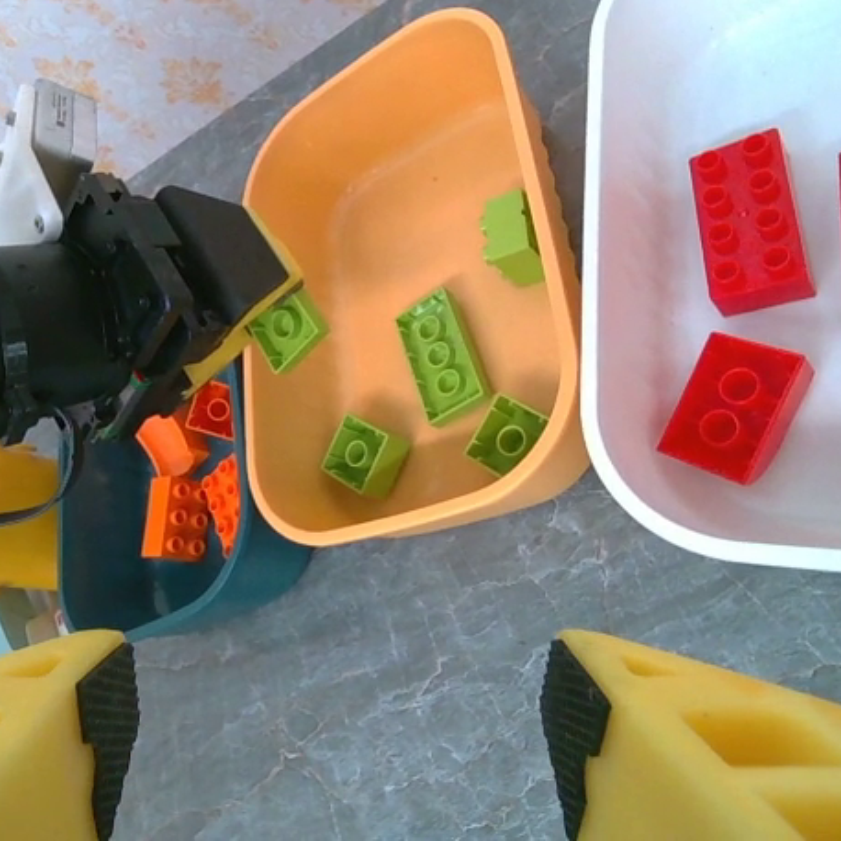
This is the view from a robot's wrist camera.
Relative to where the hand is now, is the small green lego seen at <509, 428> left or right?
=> right
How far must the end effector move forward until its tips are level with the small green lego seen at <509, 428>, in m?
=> 0.197
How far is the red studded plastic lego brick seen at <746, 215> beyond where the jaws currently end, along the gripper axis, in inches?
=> 7.9
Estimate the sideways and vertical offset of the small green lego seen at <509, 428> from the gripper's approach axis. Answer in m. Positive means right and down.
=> 0.073, 0.073
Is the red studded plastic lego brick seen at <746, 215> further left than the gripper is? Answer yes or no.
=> No.
